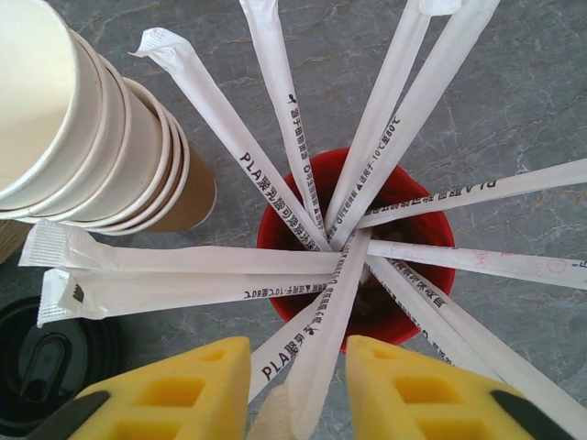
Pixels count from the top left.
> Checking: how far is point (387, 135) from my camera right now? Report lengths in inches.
~6.3 in
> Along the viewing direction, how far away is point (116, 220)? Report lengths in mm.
~188 mm
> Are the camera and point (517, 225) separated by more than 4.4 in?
Yes
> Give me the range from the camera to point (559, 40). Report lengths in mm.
~291 mm
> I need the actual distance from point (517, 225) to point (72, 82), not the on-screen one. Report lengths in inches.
~11.6 in
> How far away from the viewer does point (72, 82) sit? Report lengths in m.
~0.128 m
